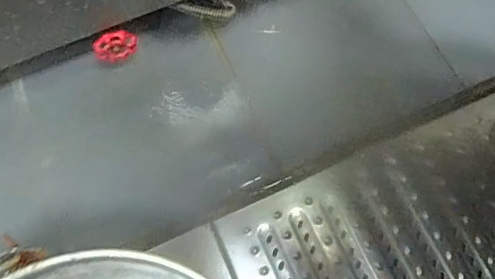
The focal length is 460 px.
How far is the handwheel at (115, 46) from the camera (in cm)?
58.8
